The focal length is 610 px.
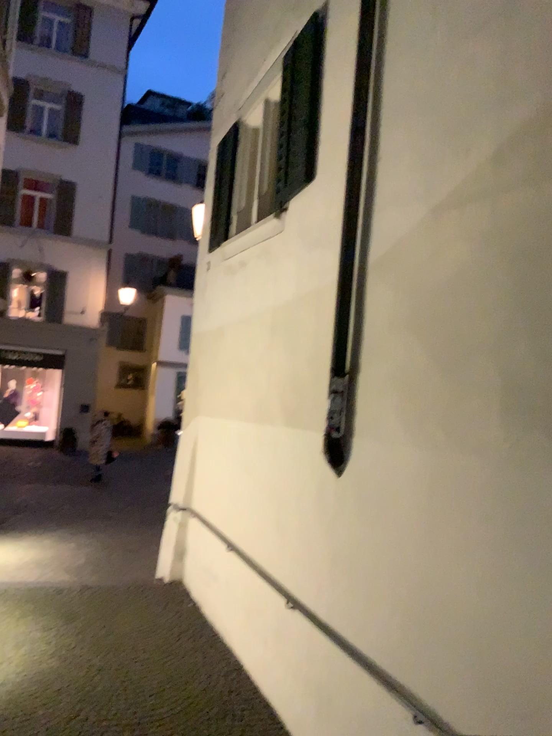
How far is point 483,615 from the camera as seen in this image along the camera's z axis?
7.92 ft

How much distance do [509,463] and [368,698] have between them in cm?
157

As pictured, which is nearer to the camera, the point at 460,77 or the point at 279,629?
the point at 460,77

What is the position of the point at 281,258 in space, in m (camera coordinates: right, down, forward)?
(0.06, -0.81, 4.93)

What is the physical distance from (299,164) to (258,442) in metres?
2.21

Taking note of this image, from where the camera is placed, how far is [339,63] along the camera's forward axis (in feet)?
13.6

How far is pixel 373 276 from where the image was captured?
3504 mm

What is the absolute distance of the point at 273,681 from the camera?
4270mm

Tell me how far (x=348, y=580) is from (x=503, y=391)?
156 centimetres

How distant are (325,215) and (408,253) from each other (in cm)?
112

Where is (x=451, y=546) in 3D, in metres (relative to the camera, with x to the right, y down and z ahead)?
(0.76, 0.80, 2.63)

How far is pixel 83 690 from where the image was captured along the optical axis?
173 inches

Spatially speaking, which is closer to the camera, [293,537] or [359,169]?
[359,169]

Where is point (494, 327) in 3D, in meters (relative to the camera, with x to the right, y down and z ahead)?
(0.90, -0.13, 2.52)

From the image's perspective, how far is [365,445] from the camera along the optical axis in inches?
135

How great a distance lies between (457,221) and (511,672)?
1.87 meters

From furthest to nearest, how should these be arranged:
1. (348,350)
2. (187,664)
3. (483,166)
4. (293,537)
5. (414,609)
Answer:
1. (187,664)
2. (293,537)
3. (348,350)
4. (414,609)
5. (483,166)

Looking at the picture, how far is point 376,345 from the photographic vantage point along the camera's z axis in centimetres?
341

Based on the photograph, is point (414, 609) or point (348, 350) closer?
point (414, 609)

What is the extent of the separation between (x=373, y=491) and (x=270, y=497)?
1.52m

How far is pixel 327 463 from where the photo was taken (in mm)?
3711

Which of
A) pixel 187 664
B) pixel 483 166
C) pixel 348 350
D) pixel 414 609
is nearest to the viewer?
pixel 483 166

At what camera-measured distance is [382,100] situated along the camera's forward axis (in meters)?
3.57
